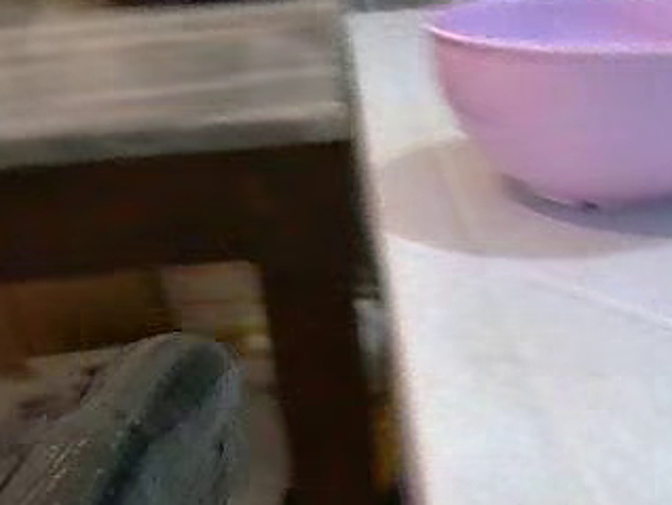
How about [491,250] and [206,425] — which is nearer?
[206,425]

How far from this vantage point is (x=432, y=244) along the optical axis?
0.30m

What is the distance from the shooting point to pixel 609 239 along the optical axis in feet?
0.94

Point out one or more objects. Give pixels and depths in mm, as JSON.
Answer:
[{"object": "lilac bowl", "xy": [626, 87], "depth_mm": 254}]

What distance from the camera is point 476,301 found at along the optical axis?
0.840 ft

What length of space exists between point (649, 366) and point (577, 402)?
2.6cm

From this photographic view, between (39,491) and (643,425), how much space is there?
15.4 cm

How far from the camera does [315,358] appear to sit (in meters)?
0.56

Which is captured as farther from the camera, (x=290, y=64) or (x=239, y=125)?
(x=290, y=64)

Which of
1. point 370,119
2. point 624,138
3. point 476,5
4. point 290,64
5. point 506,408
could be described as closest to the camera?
point 506,408

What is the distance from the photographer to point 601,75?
254 mm

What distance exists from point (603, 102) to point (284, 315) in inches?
12.41

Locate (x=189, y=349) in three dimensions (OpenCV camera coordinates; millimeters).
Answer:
(-15, 11, 95)

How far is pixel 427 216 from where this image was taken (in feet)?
1.05

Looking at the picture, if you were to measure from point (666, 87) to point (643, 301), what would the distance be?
0.07 meters

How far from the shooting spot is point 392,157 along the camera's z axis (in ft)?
1.29

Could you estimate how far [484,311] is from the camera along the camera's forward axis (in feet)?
0.81

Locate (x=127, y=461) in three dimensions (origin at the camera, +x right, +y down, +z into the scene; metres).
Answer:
(-0.017, 0.017, 0.072)
